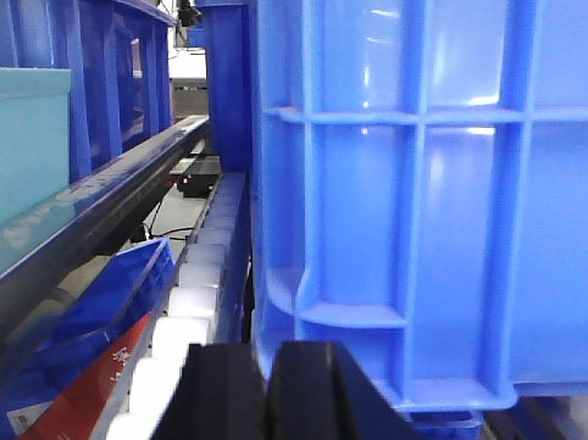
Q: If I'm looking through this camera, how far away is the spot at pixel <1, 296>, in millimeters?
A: 264 millimeters
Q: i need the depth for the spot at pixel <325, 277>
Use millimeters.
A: 202 millimeters
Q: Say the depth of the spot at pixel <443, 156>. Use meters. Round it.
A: 0.19 meters
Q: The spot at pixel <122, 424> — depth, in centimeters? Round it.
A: 22 centimeters
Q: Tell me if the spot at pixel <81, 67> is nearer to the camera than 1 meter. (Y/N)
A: Y
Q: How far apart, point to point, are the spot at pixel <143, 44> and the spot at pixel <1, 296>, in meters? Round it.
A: 0.46 meters
